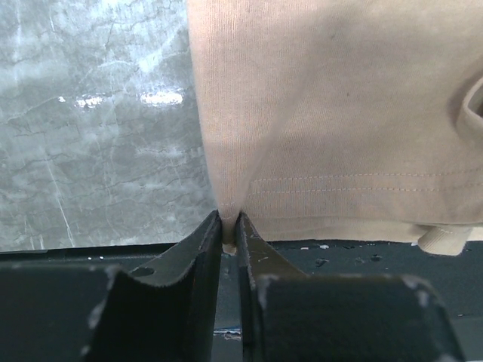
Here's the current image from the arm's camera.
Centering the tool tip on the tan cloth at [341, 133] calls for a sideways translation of 2.0 in right.
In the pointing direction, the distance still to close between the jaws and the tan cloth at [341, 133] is 0.8 in.
